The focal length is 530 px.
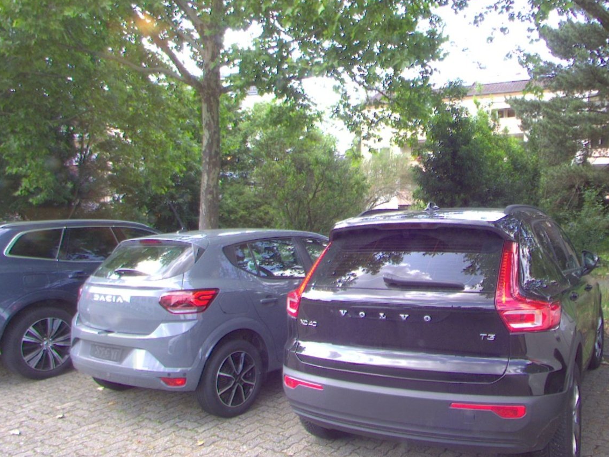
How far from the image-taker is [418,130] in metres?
14.8

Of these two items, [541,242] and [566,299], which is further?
[541,242]

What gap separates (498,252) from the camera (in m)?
2.79

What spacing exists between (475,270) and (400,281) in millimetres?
468

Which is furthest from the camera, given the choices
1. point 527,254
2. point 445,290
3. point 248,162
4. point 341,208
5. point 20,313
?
point 248,162

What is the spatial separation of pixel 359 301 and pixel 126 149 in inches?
913

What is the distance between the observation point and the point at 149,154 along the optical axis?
2483cm

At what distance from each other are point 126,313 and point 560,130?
867 inches

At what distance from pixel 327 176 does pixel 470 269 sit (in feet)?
56.7

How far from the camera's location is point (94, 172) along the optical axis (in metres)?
27.1

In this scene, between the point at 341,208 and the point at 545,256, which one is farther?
the point at 341,208

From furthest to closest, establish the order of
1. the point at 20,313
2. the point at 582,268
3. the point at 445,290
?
the point at 20,313 → the point at 582,268 → the point at 445,290

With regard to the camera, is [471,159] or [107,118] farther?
[107,118]

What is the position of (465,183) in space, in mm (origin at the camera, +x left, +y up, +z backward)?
(-4647, 1257, -14818)

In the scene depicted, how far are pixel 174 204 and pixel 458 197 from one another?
2406 centimetres

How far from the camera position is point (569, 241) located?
449 cm

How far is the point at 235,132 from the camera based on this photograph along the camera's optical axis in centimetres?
3912

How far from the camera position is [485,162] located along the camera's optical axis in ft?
49.1

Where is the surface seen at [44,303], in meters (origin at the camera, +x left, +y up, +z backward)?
(2.85, -0.81, -6.32)

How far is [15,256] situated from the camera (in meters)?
5.91

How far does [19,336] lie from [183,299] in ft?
8.17

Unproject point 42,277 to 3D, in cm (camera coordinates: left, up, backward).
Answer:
(274, -51, -602)

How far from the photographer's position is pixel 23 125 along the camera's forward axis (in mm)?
16820
